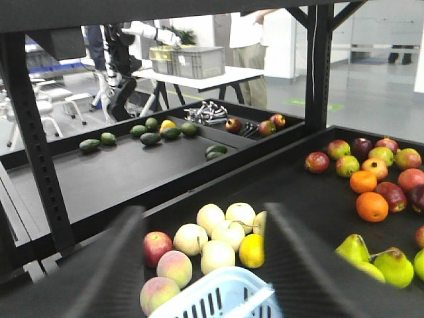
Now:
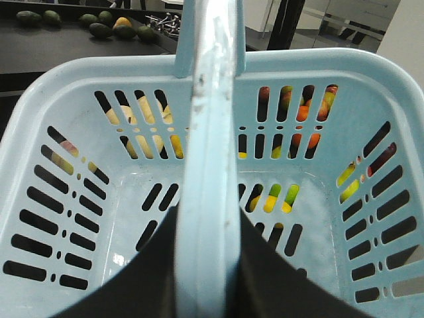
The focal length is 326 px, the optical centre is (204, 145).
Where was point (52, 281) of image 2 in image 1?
out of view
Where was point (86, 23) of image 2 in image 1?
[136, 134]
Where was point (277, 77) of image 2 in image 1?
hidden
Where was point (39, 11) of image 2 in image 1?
[96, 136]
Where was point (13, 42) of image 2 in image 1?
[82, 174]
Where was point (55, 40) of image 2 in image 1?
[115, 160]
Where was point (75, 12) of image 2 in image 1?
[125, 127]
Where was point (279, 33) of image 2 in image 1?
[314, 101]
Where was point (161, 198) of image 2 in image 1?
out of view
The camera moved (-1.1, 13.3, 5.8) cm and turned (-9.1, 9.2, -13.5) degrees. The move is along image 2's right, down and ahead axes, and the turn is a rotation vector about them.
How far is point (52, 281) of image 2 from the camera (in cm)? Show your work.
Match in image 1: out of view, so can't triangulate
Estimated depth ≈ 25.5 cm
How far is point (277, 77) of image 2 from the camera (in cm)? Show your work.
Match in image 1: hidden, so can't triangulate
Estimated depth ≈ 24.4 cm
